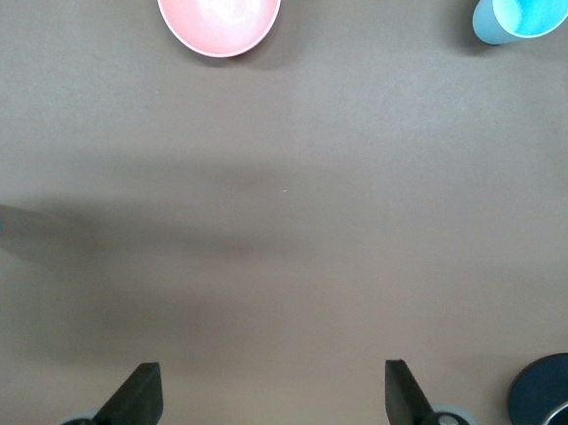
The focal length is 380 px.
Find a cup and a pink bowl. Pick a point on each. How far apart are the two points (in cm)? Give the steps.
Cup: at (508, 15), depth ≈ 42.7 cm
Pink bowl: at (217, 24), depth ≈ 44.0 cm
Offset in the image plane ≈ 33.3 cm
Depth offset = 44.0 - 42.7 = 1.3 cm
Straight-line distance = sqrt(offset in the image plane^2 + depth offset^2) = sqrt(33.3^2 + 1.3^2) = 33.3 cm
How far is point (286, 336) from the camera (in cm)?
55.3
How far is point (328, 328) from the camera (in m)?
0.546
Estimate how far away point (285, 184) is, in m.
0.495
